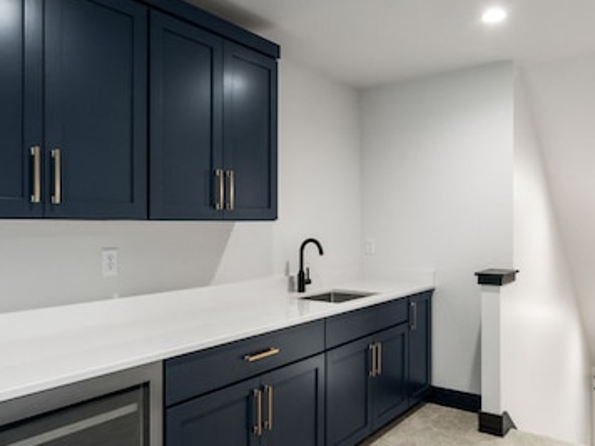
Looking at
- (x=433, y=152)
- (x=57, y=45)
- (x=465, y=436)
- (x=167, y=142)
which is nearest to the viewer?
(x=57, y=45)

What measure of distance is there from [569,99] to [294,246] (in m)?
2.14

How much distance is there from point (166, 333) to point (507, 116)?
2.62m

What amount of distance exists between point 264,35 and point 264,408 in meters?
2.08

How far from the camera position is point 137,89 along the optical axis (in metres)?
2.19

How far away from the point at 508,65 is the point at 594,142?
2.96 feet

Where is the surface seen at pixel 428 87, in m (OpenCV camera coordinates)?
(0.96, -0.98, 3.85)

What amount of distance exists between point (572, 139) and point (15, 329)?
3.69 m

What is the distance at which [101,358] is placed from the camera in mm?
1739

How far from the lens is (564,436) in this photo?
465cm

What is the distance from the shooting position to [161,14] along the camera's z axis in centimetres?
229

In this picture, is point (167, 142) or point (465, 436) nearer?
point (167, 142)

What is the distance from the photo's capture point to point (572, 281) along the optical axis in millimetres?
4817

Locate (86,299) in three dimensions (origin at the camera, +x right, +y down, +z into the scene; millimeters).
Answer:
(-932, 342, 2344)

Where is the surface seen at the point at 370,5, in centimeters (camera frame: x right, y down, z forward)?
(37, -109, 268)

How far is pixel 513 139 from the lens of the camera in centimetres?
349

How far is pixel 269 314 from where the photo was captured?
257cm

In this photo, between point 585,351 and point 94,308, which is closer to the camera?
point 94,308

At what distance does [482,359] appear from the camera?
3356 mm

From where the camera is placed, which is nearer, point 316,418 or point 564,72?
point 316,418

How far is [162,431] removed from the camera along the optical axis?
1.82 m

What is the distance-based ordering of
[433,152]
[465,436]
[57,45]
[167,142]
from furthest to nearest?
[433,152], [465,436], [167,142], [57,45]

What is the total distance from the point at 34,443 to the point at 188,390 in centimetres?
54
